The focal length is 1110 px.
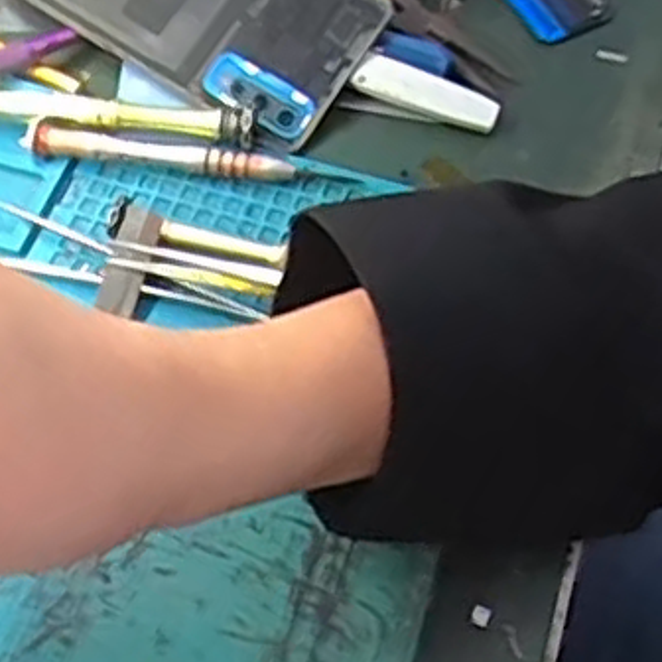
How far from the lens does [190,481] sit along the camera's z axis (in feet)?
0.731

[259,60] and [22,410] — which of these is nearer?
[22,410]

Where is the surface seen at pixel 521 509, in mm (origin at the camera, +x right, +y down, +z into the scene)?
(52, 48, 308)

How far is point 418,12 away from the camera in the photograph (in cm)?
42.3

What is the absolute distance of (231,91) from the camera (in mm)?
405

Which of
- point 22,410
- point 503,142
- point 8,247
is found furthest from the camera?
point 503,142

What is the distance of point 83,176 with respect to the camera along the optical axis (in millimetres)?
391

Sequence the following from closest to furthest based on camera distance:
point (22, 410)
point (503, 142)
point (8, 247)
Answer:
point (22, 410) < point (8, 247) < point (503, 142)

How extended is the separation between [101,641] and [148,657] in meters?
0.014

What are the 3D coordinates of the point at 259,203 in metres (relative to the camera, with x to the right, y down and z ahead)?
(-0.025, -0.045, 0.387)

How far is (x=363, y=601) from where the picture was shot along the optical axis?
32.3 centimetres

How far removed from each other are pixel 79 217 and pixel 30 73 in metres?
0.071

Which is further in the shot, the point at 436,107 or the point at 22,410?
the point at 436,107

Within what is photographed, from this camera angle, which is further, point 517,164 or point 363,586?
point 517,164

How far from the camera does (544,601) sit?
1.064 ft

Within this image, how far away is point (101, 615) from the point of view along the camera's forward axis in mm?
319

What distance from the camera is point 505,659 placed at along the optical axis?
320 millimetres

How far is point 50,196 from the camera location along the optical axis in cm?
38.5

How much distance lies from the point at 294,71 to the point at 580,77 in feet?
0.358

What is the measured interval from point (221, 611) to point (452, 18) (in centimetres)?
23.8

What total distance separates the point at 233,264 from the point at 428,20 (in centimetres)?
13.7

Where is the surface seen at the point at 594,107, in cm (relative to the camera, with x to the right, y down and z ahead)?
(9.9, -8.4, 41.4)

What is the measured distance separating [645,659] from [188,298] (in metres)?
0.355
